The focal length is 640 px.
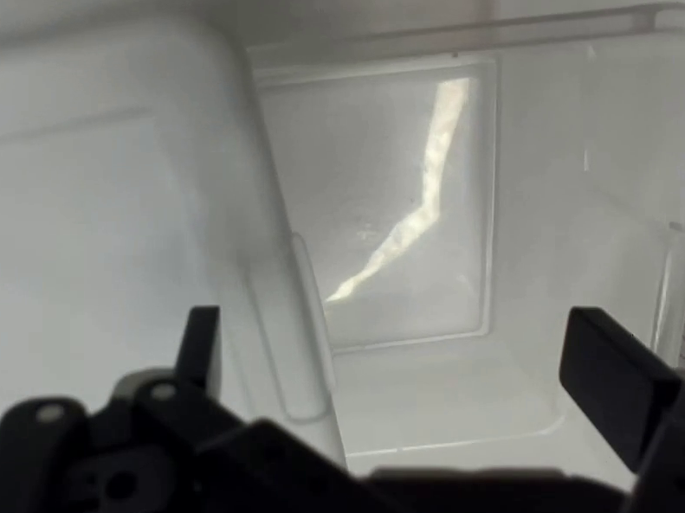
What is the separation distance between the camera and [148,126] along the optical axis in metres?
0.167

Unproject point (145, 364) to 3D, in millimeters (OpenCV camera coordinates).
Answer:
(-63, 35, 199)

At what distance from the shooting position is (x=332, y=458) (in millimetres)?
221

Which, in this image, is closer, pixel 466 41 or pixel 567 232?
pixel 466 41

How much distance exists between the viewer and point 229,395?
0.204 m

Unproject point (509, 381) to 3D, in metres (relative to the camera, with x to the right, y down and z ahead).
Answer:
(0.093, 0.071, 0.372)

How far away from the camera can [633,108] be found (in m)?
0.314

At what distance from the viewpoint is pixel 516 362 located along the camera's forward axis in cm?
36.6

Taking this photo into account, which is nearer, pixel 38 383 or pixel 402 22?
pixel 38 383

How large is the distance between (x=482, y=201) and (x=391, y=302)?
0.070 meters

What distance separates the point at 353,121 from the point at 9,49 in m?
0.172

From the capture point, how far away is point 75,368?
0.646 ft

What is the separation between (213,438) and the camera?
9.5 cm

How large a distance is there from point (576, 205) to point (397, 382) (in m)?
0.133

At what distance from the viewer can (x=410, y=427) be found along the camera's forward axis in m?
0.377

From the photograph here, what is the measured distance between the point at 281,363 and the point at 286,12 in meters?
0.161

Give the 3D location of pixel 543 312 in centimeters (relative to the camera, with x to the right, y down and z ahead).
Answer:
(10.6, 3.0, 35.5)

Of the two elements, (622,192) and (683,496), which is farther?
(622,192)

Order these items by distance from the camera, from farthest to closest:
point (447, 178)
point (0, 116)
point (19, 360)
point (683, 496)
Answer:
point (447, 178)
point (19, 360)
point (0, 116)
point (683, 496)

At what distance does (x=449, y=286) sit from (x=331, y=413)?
14.3 centimetres

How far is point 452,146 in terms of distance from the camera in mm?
311

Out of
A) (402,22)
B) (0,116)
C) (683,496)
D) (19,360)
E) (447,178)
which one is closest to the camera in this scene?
(683,496)

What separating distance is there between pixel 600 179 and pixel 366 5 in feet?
0.468
